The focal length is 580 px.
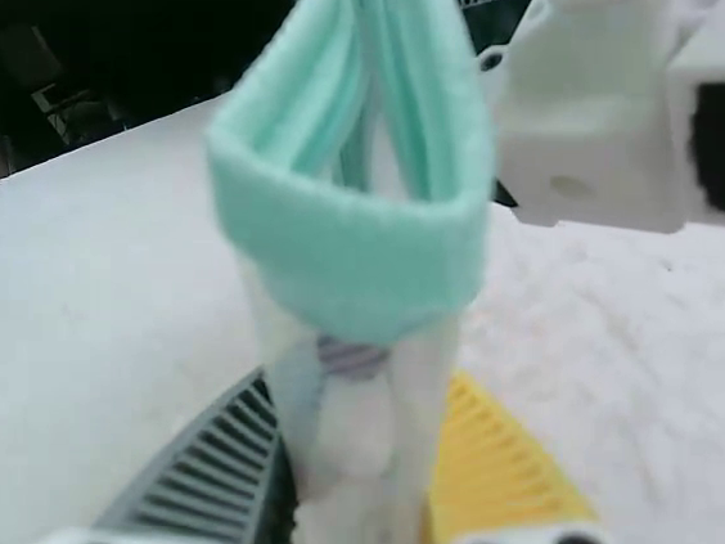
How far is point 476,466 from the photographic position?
0.313ft

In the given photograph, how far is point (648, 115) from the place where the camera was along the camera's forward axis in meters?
0.094

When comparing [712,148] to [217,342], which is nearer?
[712,148]

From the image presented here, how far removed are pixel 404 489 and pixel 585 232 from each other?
0.249 metres

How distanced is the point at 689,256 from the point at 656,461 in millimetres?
107

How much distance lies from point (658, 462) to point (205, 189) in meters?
0.316

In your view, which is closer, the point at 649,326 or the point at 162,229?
the point at 649,326

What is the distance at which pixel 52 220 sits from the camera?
1.394ft

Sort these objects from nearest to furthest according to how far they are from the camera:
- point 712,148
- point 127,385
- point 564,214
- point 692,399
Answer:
point 712,148 → point 564,214 → point 692,399 → point 127,385

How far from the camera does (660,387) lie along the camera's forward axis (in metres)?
0.245

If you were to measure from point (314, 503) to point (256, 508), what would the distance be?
0.62 inches

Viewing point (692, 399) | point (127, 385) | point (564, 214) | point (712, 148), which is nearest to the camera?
point (712, 148)

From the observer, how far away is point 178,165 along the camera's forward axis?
0.432 m

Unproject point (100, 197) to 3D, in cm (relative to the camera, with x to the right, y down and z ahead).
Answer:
(-19.1, -5.5, 42.9)

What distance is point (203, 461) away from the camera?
93 mm

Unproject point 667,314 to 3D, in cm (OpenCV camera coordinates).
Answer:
(14.0, 1.9, 26.4)

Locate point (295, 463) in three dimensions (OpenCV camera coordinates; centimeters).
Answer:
(-1.1, 3.2, 9.9)

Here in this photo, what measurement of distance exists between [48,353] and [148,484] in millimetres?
296

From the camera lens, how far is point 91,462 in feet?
0.951

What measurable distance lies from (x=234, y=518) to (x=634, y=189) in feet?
0.280

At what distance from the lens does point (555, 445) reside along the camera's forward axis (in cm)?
23.9

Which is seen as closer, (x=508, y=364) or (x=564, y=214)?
(x=564, y=214)

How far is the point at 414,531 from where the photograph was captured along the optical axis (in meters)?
0.095
